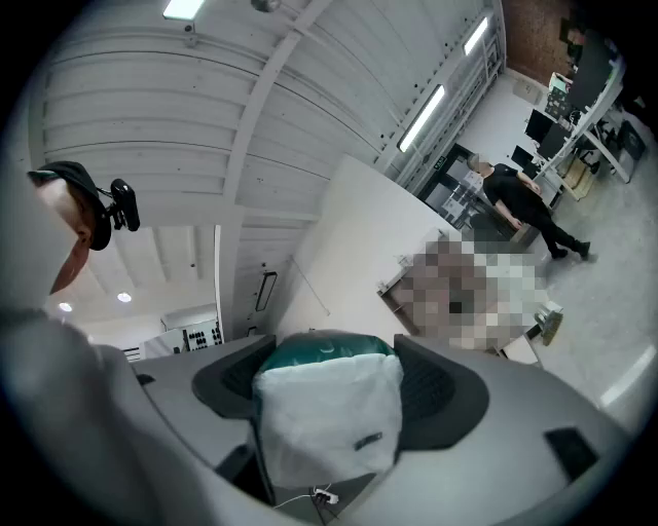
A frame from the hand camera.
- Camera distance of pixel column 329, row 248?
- approximately 2.18 meters
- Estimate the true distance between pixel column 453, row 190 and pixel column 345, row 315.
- approximately 3.73 meters
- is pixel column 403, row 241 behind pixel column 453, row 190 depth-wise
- no
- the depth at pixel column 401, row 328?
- approximately 1.51 meters
